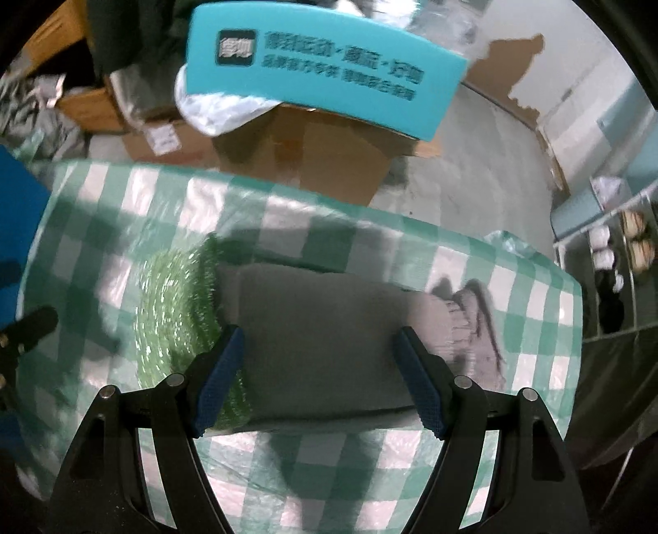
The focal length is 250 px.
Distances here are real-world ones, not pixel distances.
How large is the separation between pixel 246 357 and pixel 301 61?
11.82 inches

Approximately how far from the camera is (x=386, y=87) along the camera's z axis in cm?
23.8

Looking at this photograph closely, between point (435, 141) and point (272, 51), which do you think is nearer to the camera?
point (272, 51)

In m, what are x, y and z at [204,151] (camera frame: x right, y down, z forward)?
(-0.270, -0.271, 0.514)

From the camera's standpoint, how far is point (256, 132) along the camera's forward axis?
1.118 ft

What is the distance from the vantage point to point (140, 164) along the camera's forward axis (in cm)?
15.1

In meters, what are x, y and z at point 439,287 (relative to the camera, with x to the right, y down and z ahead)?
(0.087, 0.016, 0.168)

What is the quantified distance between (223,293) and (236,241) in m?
0.046

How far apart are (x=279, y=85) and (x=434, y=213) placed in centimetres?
54.7

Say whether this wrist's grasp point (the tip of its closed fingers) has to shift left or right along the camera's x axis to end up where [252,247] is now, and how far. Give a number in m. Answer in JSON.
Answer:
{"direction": "left", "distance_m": 0.043}

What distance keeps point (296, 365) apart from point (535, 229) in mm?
1064

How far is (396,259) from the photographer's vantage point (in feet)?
0.541

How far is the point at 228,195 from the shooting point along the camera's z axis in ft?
0.515

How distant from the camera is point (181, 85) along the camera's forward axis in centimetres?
25.5

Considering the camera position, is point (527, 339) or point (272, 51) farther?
point (272, 51)

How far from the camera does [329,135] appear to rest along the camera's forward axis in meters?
0.332

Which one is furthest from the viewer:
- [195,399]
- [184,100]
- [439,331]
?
[184,100]

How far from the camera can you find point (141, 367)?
114 mm

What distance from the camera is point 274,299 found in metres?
0.121

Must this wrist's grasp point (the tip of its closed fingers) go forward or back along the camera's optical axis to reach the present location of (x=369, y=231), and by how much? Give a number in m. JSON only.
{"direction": "forward", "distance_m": 0.033}

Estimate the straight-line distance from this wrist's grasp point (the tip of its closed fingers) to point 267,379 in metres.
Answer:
0.036

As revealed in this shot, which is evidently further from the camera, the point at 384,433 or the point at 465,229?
the point at 465,229

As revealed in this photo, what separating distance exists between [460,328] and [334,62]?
0.290 m

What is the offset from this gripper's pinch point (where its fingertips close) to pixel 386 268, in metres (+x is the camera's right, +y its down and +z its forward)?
(0.044, -0.035, 0.036)

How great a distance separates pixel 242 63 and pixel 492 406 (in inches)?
14.42

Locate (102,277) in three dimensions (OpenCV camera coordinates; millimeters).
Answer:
(-162, 9, 139)

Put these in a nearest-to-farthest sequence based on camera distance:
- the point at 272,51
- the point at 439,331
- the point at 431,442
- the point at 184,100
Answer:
1. the point at 439,331
2. the point at 431,442
3. the point at 272,51
4. the point at 184,100
